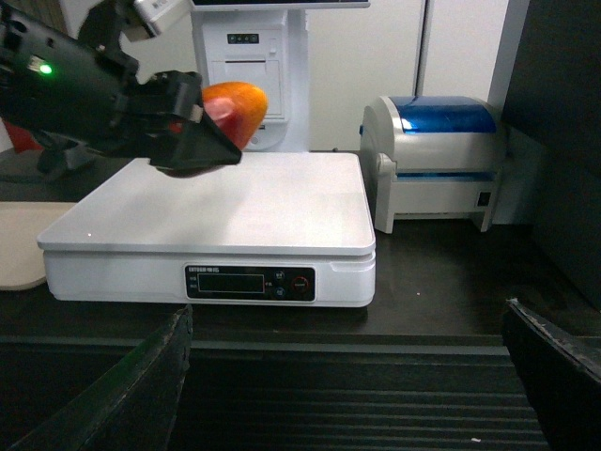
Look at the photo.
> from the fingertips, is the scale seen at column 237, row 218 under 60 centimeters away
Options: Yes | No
Yes
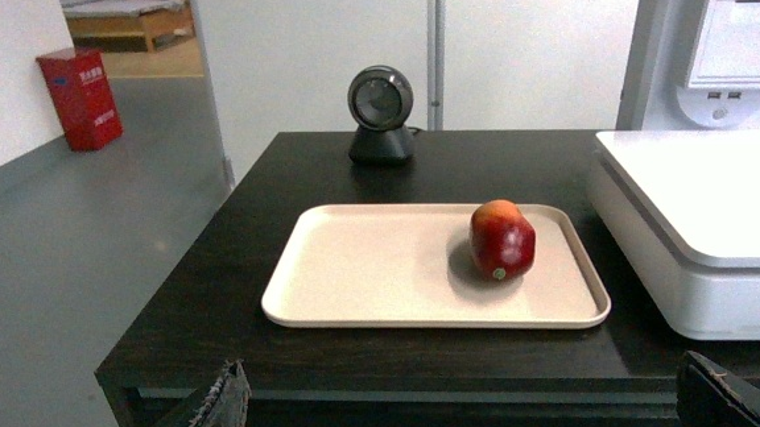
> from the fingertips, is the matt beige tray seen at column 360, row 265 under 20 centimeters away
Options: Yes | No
No
